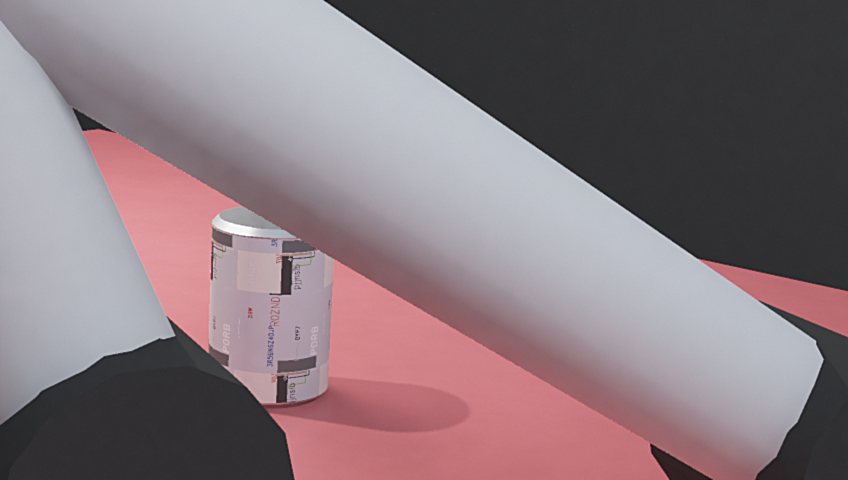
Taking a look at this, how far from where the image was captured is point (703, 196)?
3.887m

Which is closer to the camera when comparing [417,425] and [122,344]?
[122,344]

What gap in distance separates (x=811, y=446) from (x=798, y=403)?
0.065 feet

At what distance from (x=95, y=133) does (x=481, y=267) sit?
1.340 meters

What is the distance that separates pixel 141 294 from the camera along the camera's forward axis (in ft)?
1.569

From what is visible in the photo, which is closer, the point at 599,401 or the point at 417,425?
the point at 599,401

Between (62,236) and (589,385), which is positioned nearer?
(62,236)

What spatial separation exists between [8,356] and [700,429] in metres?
0.271

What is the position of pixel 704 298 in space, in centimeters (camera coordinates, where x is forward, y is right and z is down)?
(57.6, 10.6, 2.2)

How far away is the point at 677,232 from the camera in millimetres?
3934

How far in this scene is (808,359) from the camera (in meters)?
0.612

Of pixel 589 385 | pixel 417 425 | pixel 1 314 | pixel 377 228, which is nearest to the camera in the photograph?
pixel 1 314

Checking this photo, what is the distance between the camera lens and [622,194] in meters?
3.978

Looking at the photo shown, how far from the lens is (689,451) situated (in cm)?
60.4

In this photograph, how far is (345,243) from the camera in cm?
50.8

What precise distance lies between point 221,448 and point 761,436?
0.233 metres

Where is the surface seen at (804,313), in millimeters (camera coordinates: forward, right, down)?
(1194, 299, 58)

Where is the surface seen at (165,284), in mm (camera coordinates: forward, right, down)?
(1165, -198, 34)

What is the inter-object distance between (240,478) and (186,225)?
90.2 centimetres

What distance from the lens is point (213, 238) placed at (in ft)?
2.971

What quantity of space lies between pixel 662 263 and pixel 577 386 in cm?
5.6

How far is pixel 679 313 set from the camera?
1.853 ft

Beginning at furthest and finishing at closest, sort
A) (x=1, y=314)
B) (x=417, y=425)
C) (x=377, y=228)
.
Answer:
(x=417, y=425) > (x=377, y=228) > (x=1, y=314)
